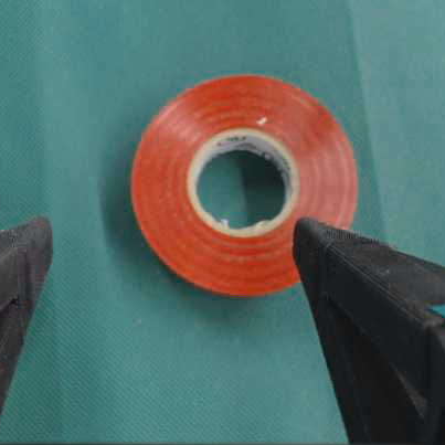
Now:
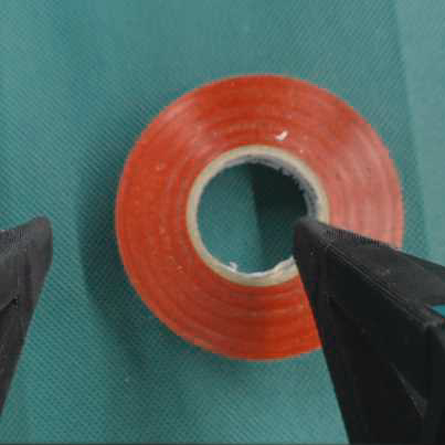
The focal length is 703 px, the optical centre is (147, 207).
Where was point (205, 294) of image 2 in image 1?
[202, 243]
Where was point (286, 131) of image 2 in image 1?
[265, 118]
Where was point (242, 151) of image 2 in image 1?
[231, 133]
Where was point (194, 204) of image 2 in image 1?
[194, 174]
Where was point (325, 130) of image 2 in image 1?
[295, 117]
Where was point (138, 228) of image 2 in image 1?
[149, 192]
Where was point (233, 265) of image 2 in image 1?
[224, 221]
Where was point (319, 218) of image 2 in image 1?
[292, 185]
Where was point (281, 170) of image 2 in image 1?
[263, 154]
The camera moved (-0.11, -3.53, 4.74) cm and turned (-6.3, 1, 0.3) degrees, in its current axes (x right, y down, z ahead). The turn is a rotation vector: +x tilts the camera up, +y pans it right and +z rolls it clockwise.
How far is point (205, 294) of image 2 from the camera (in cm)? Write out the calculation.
In image 1: (202, 243)
Lens distortion: small
Corrected for the turn = (202, 243) rotated by (6.3, -1, -0.3) degrees = (190, 165)
Parallax in y = 165 − 294 = -129 px
Pixels from centre = 165 − 207 = -42 px
Depth = (focal length × move down − pixels from centre × move ahead) / parallax = (703 × (-3.53) − (-42) × 4.74) / (-129) = (-2481.59 − (-199.08)) / (-129) = -2282.51 / (-129) = 17.7 cm
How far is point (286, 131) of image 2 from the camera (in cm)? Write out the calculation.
In image 1: (265, 118)
Lens distortion: small
Corrected for the turn = (265, 118) rotated by (6.3, -1, -0.3) degrees = (254, 38)
Parallax in y = 38 − 131 = -93 px
Pixels from centre = 38 − 207 = -169 px
Depth = (focal length × move down − pixels from centre × move ahead) / parallax = (703 × (-3.53) − (-169) × 4.74) / (-93) = (-2481.59 − (-801.06)) / (-93) = -1680.53 / (-93) = 18.1 cm
